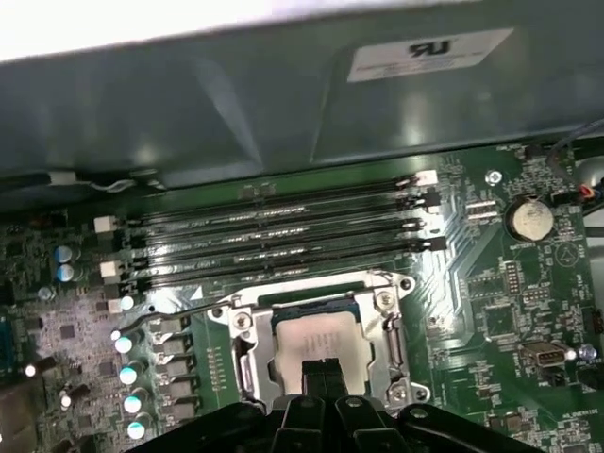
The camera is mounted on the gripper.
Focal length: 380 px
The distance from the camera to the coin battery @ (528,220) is 18 cm.
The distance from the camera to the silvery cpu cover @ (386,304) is 18 cm.
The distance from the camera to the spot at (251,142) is 13 cm.
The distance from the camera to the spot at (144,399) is 18 cm.
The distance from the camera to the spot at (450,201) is 19 cm.
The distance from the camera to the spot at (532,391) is 19 cm.
